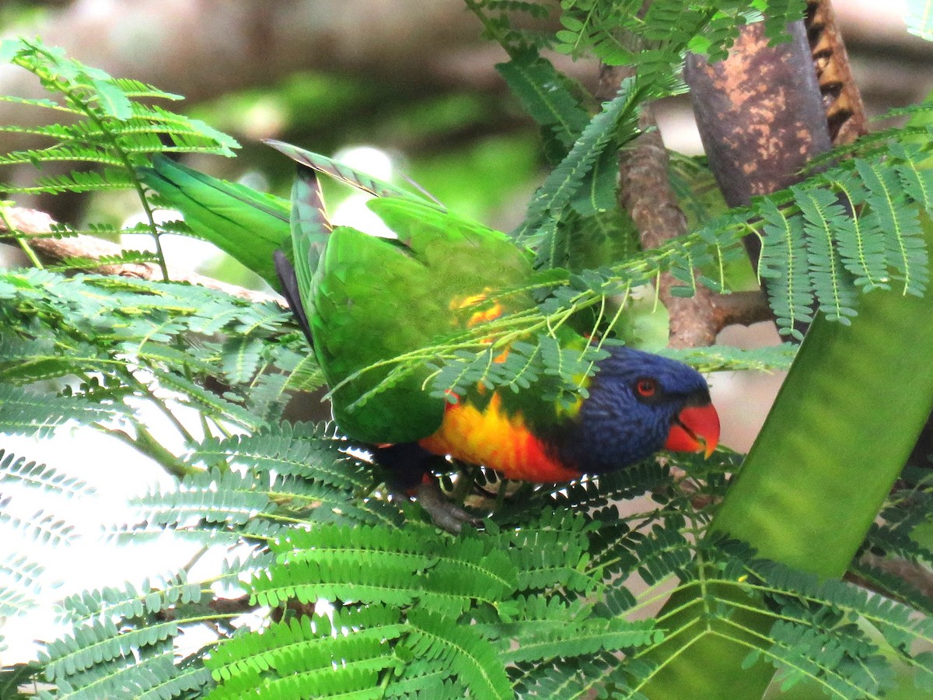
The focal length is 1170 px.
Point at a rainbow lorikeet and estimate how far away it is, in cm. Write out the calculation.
Position in the image: (438, 305)
Edges: (149, 174), (709, 449)
Apparent size = √((709 - 149)² + (449 - 174)²) = 624 px
Real size ≈ 25.0 cm
Distance from the camera = focal length × real size / apparent size = 1170 × 25.0 / 624 = 46.9 cm
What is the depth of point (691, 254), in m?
0.36
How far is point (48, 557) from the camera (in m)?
0.38
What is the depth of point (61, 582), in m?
0.37
